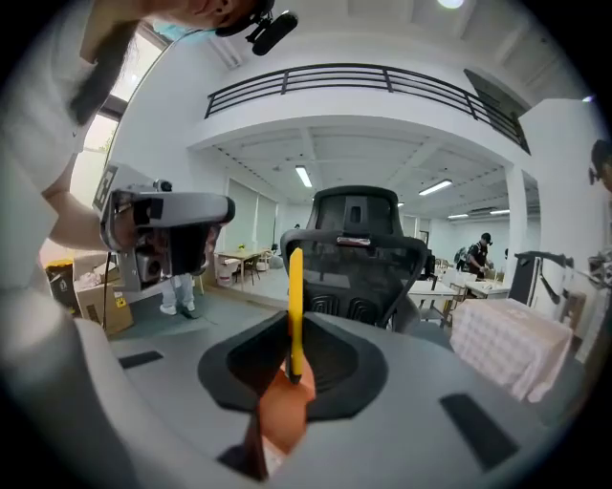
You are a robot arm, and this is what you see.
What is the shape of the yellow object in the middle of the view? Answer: Long, thin and straight
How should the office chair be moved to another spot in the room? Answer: Hold its backrest and push it gently
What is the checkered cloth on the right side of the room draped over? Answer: The checkered cloth is draped over a box-shaped piece of furniture like a table.
Distance from camera: which is greater, the spot at <294, 310> or the surface at <256, 171>? Answer: the surface at <256, 171>
How far from the surface at <413, 268> is the surface at <256, 171>? Answer: 12.9 feet
